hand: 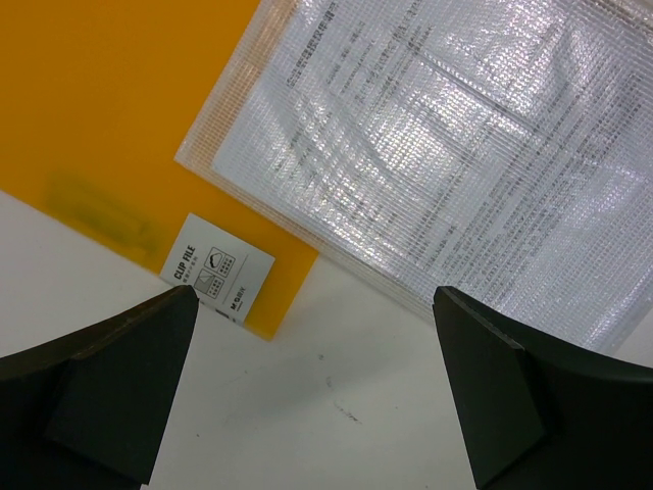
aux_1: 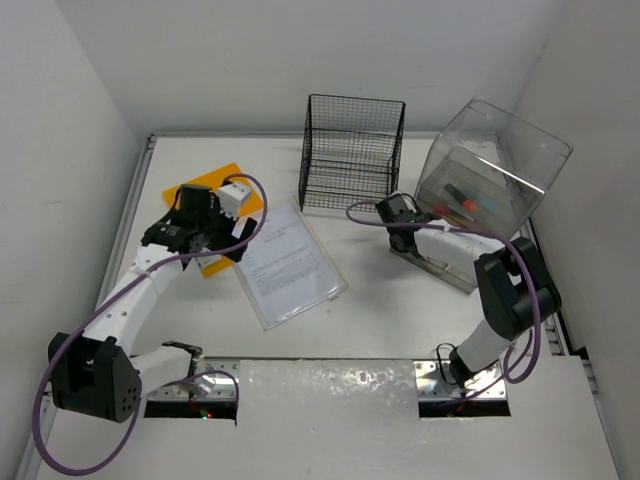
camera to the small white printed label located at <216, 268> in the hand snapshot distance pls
About 28.7 cm.
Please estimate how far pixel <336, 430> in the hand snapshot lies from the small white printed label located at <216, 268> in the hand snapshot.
About 15.4 cm.
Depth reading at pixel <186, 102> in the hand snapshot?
About 27.8 cm.
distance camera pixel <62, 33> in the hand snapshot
About 28.0 cm.
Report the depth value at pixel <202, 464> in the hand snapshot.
About 32.6 cm.
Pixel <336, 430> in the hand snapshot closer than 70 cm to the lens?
Yes.
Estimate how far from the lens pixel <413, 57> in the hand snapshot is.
About 25.7 cm.
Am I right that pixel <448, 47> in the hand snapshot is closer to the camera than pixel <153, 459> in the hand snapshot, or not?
No.
